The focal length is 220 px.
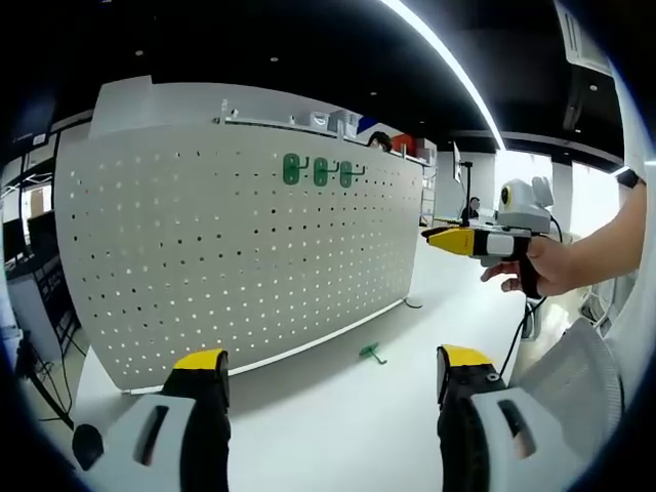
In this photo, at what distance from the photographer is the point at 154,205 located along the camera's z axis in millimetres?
185

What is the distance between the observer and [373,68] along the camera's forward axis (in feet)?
6.957

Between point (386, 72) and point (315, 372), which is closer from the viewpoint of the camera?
point (315, 372)

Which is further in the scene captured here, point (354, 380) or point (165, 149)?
point (354, 380)

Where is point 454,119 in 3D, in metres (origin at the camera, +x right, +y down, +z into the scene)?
(2.509, -2.656, 3.283)

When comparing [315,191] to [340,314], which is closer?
[315,191]

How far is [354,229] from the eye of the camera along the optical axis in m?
0.391

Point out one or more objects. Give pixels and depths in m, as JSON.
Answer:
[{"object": "small green plastic hook assembly", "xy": [372, 353], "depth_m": 0.373}, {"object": "white perforated metal mounting plate", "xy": [236, 255], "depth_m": 0.268}, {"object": "white tabletop", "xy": [337, 419], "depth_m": 0.234}]

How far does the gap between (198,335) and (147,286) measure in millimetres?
103

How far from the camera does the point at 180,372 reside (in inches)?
2.55

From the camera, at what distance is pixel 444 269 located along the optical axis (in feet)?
2.766

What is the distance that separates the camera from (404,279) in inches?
21.92

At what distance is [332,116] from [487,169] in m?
4.232

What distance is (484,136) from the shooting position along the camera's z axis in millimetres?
3600

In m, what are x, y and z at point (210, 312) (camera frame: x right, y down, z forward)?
(-0.166, 0.085, 0.258)

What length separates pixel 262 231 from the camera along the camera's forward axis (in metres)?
0.284

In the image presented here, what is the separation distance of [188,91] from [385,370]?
3086 millimetres

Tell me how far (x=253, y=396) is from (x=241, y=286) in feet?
0.568
